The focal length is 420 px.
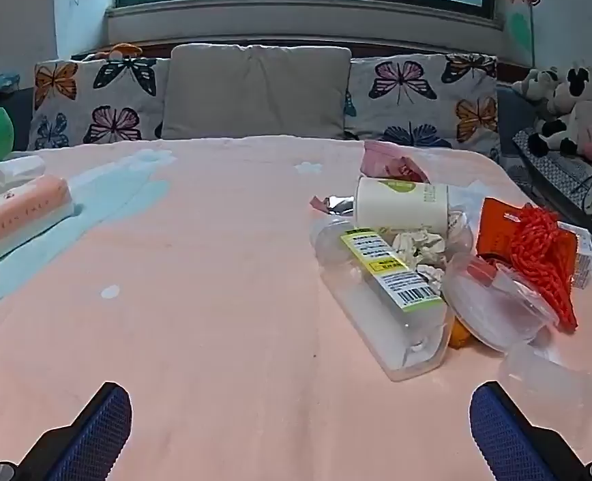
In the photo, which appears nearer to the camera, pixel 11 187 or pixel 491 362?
pixel 491 362

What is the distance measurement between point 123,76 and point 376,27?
4.224ft

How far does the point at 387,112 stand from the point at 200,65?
611 millimetres

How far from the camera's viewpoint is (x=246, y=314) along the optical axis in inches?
12.86

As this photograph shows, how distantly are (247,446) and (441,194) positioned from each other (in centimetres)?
25.8

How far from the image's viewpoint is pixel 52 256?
1.295 ft

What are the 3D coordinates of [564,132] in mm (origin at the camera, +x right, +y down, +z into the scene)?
(916, -387, 1196)

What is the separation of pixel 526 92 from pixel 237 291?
4.881ft

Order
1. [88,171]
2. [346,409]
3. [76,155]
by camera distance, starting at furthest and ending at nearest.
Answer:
[76,155] > [88,171] > [346,409]

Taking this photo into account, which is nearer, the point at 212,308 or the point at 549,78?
the point at 212,308

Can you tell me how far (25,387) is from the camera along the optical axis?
24.1 cm

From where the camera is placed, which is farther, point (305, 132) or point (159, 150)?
point (305, 132)

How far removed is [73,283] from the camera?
1.162ft

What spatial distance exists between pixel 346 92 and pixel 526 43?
0.967m

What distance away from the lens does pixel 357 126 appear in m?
1.290

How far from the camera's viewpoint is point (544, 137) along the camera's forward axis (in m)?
1.278

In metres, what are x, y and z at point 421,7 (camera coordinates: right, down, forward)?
(0.638, -1.201, 1.850)

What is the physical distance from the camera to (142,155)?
65.6cm

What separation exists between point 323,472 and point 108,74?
52.99 inches

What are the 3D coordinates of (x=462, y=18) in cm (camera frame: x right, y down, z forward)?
(85.9, -117.2, 185.6)

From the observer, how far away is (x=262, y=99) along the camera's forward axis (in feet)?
4.103

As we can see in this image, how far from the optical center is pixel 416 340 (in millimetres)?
261

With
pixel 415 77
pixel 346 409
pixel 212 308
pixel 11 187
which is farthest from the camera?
pixel 415 77
